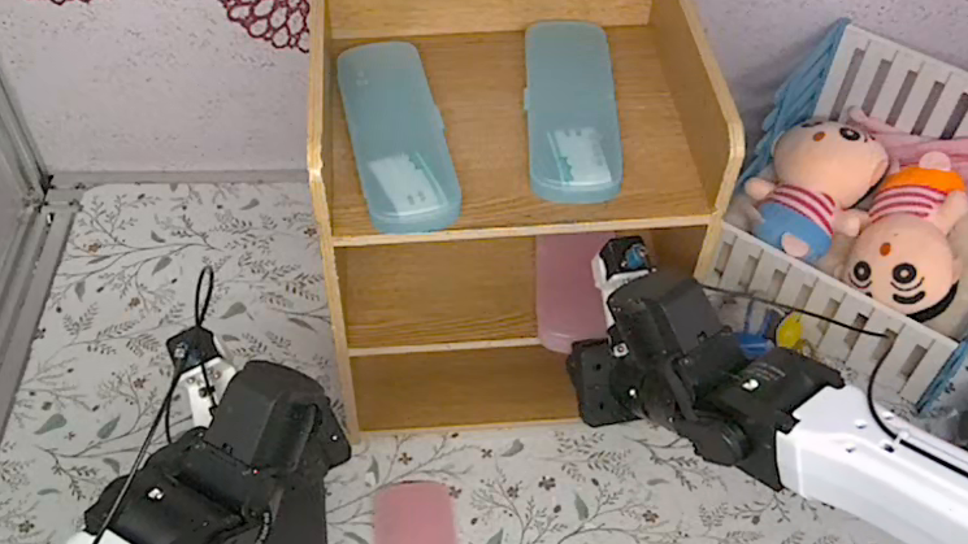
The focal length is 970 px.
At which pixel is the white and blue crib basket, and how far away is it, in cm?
(893, 200), 103.6 cm
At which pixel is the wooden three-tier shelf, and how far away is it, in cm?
(468, 114), 84.0 cm
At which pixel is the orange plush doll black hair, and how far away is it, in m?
(917, 248), 0.985 m
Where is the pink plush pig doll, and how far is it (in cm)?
(823, 169), 105.0 cm
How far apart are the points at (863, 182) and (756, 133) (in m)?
0.13
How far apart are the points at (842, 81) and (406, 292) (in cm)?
61.4
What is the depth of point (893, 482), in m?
0.53
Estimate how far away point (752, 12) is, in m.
1.11
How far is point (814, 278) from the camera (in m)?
1.02
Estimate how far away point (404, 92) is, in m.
0.85
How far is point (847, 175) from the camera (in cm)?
104.5
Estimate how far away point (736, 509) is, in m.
0.95
